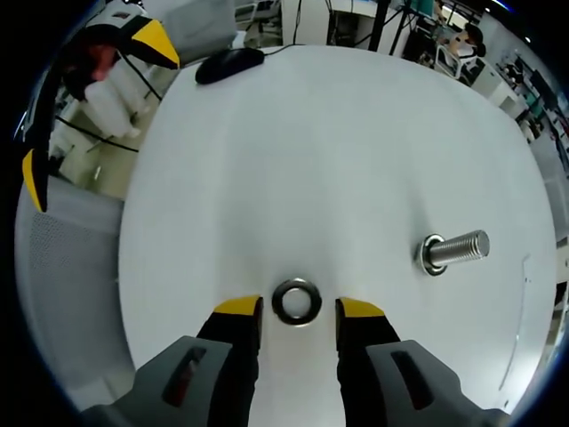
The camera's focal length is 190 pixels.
Measure how far the surface at (300,75) and the washer at (296,302) are from each other.
[A] 791 mm [B] 257 mm [C] 146 mm [D] 451 mm
[B]
Is the surface at (300,75) more in the foreground than the washer at (296,302)?
[A] No [B] Yes
[A]
depth of the surface at (185,192)
[A] 150 mm [B] 317 mm
[A]
Tell me the distance between the surface at (185,192) and the surface at (330,366).
[A] 188 mm [B] 318 mm [C] 538 mm [D] 111 mm
[A]
Please report the distance between the lens and the surface at (306,364).
[A] 66 mm [B] 25 mm [C] 41 mm [D] 108 mm
[D]
How far into the scene is the surface at (219,82), counting from the camera?
[A] 199 mm [B] 305 mm
[A]
